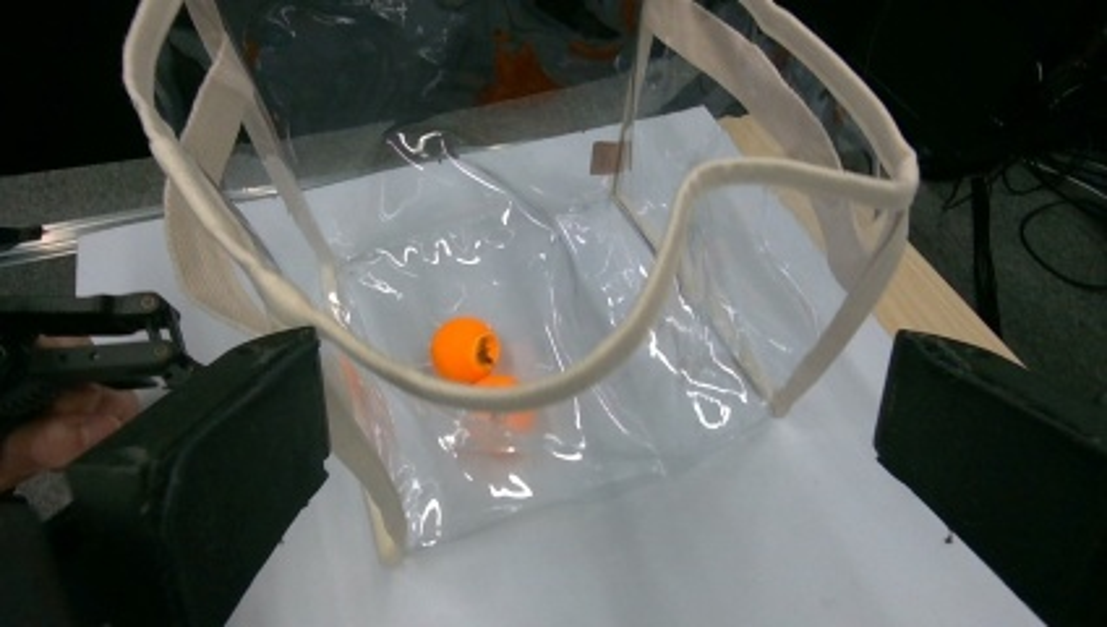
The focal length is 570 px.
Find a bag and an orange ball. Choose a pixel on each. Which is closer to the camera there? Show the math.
Bag: at (505, 178), depth ≈ 43.6 cm
Orange ball: at (463, 343), depth ≈ 33.3 cm
Compare the depths: 33.3 < 43.6
Closer to the camera: orange ball
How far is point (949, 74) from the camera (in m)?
1.239
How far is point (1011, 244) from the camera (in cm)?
129.9
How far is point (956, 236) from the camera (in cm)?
131.2
